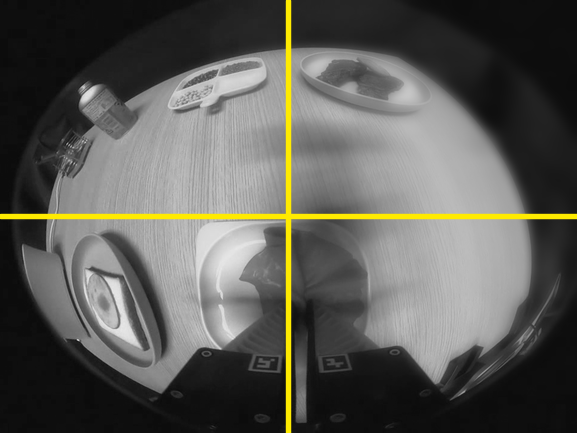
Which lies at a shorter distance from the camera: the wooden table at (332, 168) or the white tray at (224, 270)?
the white tray
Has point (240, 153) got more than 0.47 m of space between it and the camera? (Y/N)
N
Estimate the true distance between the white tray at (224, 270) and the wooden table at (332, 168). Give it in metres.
0.142 m
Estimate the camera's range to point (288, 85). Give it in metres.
0.217 m
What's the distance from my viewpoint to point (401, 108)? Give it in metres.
0.171 m
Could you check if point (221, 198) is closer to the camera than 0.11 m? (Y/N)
N
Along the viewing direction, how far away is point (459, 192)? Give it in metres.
0.158 m
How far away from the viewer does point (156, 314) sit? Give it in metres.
0.150 m
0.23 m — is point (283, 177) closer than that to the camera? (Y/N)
Y
